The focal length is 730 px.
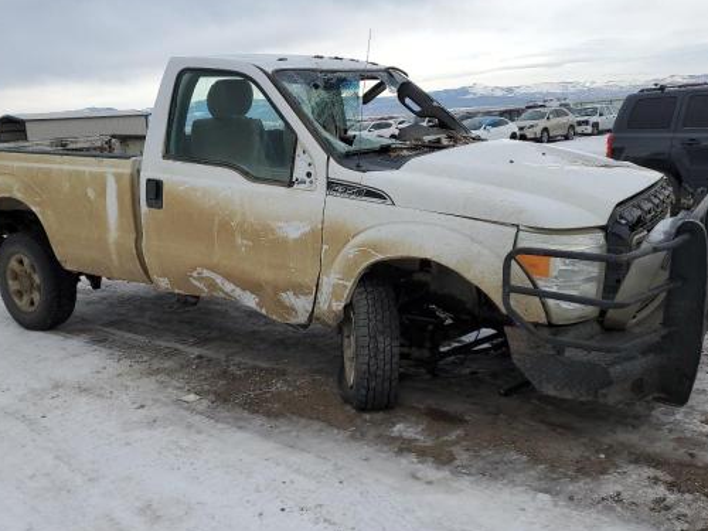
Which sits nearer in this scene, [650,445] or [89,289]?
[650,445]

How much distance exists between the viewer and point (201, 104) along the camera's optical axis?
4703 mm

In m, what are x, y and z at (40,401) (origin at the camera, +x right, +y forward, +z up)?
(-1.95, 4.53, -0.85)

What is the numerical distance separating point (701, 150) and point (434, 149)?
6.60 metres

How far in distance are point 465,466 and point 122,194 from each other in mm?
2953

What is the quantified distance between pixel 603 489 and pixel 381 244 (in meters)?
1.58

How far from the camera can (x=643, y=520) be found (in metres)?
3.08

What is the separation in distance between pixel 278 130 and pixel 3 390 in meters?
2.48

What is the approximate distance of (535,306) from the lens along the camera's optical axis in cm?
346

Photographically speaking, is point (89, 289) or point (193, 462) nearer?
point (193, 462)

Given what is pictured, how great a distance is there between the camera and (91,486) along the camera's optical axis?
11.4 ft

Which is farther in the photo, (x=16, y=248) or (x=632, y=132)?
(x=632, y=132)

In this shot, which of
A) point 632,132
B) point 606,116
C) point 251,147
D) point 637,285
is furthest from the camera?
point 606,116

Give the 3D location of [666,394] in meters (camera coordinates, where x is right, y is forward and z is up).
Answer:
(1.51, 3.56, -0.62)

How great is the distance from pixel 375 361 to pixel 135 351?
2276 mm

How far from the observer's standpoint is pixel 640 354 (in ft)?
11.3

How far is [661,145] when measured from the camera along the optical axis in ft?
32.3

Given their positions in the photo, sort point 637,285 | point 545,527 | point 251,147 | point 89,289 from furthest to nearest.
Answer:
1. point 89,289
2. point 251,147
3. point 637,285
4. point 545,527

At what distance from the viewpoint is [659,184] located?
14.1 feet

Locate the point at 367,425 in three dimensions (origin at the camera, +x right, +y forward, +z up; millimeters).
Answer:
(75, 4073, -891)

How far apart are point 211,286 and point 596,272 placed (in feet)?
7.87

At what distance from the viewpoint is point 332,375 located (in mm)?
4850

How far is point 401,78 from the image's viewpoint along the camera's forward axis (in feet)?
18.1
